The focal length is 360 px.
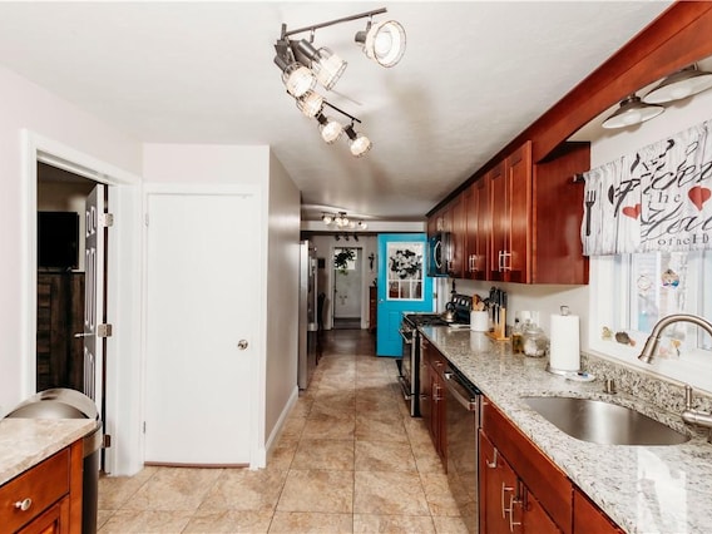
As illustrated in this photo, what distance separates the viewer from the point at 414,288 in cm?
647

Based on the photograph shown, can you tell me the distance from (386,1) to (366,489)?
8.84ft

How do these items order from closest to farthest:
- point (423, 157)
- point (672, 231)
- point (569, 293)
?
point (672, 231) < point (569, 293) < point (423, 157)

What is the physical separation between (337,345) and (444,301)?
2435 mm

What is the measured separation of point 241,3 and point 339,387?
13.7 feet

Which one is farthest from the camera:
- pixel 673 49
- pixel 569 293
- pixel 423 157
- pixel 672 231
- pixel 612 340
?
pixel 423 157

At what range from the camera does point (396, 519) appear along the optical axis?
2.14 metres

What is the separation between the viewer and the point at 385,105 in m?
1.94

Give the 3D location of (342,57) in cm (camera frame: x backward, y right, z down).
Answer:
(-149, -5, -87)

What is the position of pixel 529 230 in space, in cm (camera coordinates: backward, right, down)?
(-208, 101, -22)

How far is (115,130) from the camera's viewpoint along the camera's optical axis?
2373mm

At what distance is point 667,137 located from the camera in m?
1.54

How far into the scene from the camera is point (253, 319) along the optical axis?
2.69m

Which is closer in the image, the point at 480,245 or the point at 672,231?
the point at 672,231

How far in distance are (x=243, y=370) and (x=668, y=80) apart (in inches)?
111

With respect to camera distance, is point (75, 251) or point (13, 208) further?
point (75, 251)

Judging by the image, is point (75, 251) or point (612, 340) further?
point (75, 251)

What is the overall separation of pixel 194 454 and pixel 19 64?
2559 mm

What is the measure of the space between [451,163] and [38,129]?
2.70 metres

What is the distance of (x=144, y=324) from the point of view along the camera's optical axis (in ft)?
8.67

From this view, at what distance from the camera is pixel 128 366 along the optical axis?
259cm

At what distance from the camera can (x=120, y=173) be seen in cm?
242

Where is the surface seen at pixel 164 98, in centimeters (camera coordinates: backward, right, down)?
(-193, -102, -90)
